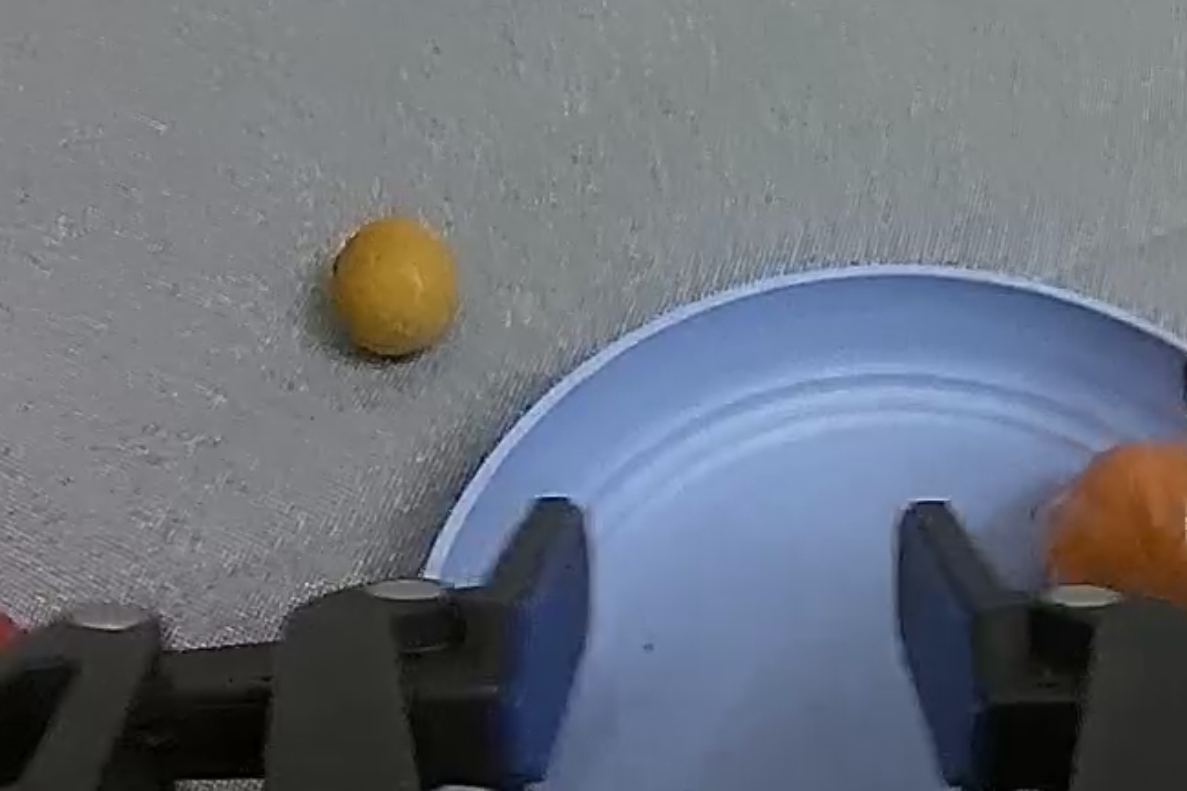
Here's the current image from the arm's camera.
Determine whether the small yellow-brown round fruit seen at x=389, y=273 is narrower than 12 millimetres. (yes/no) no
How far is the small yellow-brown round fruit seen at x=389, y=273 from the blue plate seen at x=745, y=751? 118 millimetres
